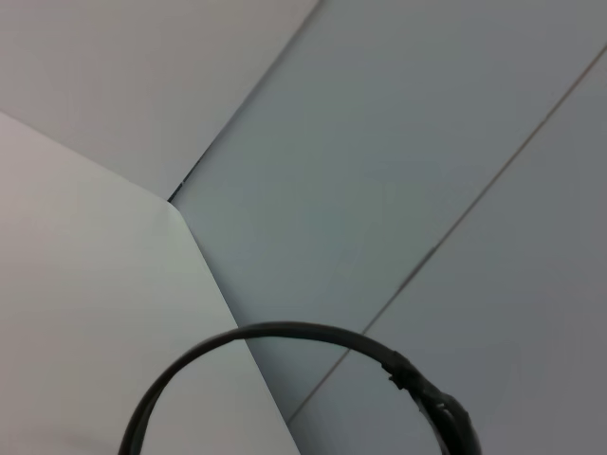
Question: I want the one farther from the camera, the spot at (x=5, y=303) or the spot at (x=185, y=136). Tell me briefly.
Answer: the spot at (x=185, y=136)

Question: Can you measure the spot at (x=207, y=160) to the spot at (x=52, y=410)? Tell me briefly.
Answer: It comes to 19.5 in.

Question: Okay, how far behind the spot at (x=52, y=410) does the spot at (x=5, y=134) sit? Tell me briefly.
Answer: The spot at (x=5, y=134) is farther by 10.8 in.

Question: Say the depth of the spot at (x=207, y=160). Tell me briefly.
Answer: That's 30.9 in.

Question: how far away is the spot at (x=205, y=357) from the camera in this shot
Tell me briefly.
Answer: Maybe 19.8 in.

